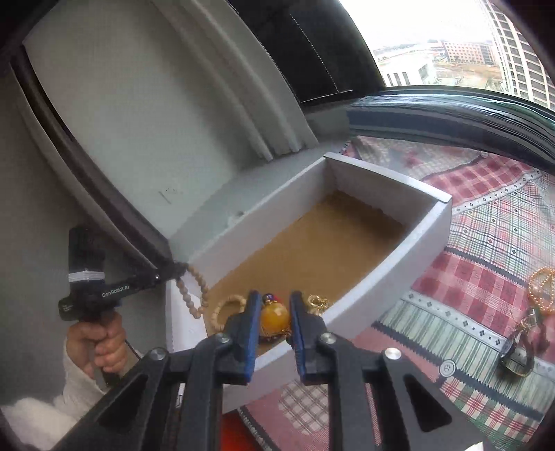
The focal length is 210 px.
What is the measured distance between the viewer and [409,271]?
236mm

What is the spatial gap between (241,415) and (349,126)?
2.792ft

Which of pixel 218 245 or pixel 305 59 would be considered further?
pixel 305 59

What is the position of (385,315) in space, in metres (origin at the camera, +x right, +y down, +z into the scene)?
(0.161, 0.109, 0.263)

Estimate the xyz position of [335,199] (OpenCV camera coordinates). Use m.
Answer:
(0.146, -0.094, 0.483)

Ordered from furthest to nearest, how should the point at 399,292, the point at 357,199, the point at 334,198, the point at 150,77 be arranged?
the point at 150,77 > the point at 334,198 > the point at 357,199 > the point at 399,292

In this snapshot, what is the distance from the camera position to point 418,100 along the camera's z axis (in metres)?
0.393

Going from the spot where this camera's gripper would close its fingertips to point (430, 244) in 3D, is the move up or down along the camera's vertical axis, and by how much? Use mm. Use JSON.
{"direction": "up", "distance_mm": 31}

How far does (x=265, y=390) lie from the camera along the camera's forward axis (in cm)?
25.3

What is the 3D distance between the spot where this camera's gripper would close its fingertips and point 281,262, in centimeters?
31.3

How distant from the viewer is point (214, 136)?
2.969 ft

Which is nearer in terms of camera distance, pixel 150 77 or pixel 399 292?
pixel 399 292

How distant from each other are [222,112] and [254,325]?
3.421 ft

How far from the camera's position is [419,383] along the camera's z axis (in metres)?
0.044

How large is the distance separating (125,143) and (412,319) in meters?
1.116

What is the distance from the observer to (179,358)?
0.214 feet

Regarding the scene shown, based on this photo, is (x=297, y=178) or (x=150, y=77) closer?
(x=297, y=178)

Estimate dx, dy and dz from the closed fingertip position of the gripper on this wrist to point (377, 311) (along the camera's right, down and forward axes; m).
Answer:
(0.137, 0.059, 0.120)

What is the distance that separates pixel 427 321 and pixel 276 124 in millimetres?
806

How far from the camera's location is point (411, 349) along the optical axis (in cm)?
20.8

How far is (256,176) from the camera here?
2.821ft

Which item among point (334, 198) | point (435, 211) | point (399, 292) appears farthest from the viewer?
point (334, 198)

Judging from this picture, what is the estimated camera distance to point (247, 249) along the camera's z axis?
492 mm

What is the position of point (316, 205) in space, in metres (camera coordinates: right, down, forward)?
(0.102, -0.082, 0.504)

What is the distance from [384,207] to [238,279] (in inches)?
13.67

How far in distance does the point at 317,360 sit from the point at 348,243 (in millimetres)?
342

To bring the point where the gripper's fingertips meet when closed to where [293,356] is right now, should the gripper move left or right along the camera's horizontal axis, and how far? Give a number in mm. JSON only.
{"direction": "right", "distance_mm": 21}
